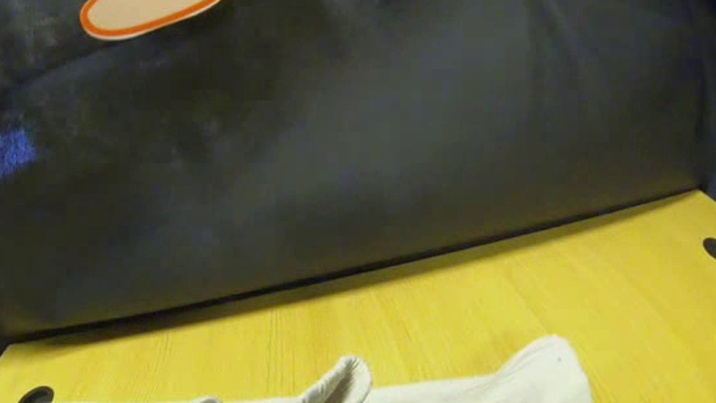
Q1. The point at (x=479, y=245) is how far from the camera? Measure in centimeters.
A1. about 62.1 centimeters

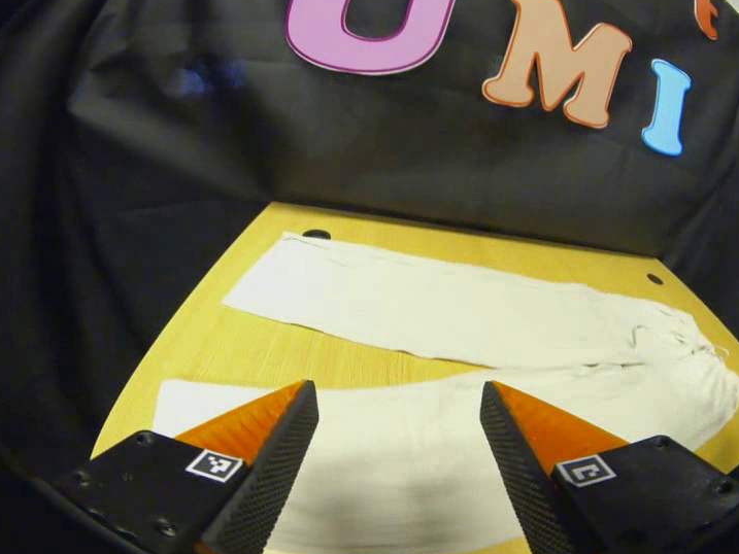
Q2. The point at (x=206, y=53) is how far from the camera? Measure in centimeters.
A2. about 35.7 centimeters

